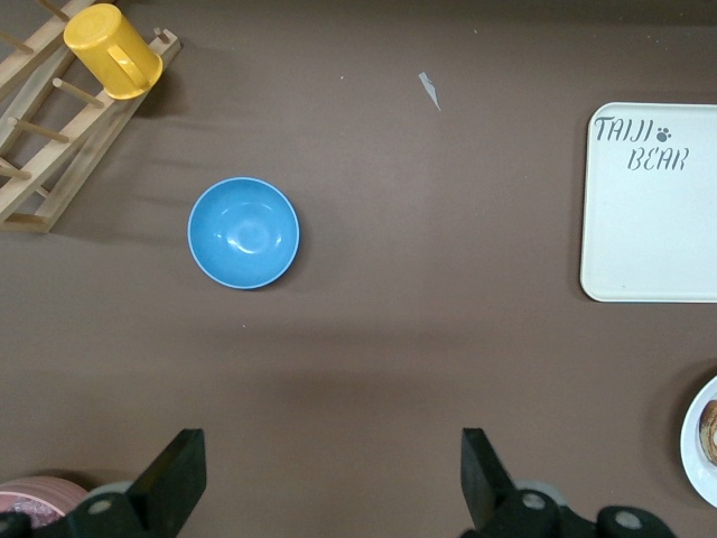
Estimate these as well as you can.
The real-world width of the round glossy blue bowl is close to 13 centimetres.
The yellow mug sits 44 centimetres from the camera.
